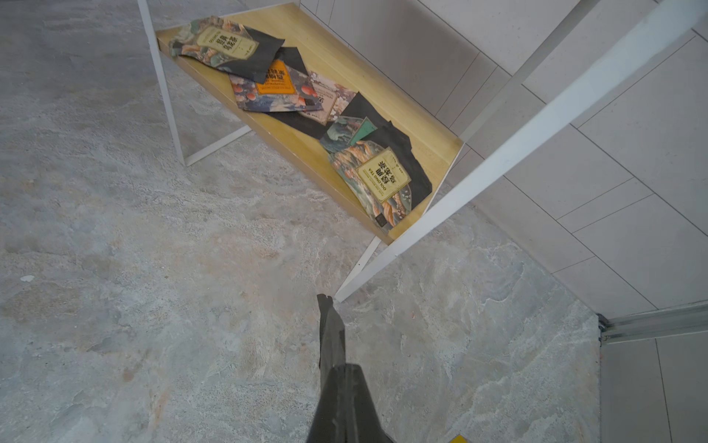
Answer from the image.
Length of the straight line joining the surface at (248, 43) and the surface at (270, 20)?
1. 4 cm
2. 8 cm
2.
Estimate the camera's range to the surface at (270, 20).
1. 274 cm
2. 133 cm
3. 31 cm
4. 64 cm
3.
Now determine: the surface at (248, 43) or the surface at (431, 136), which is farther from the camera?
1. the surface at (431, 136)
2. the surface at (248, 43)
1.
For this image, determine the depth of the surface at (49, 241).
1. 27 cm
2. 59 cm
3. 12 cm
1.
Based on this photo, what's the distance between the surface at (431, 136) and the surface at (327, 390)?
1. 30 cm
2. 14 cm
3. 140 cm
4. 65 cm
1.
